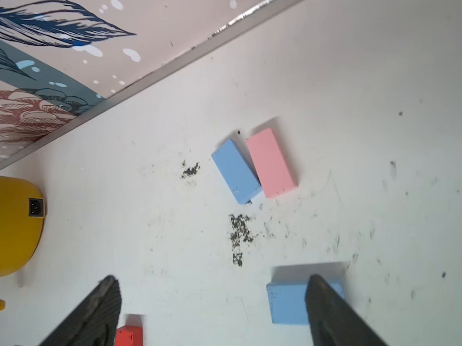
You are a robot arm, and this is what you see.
Relative to the camera, the red block at (129, 335) sits at a depth of 27.2 cm.
At its longest, the blue block at (241, 180) measures roughly 6.1 cm.
In reality, the blue block at (241, 180) is 2.8 cm wide.
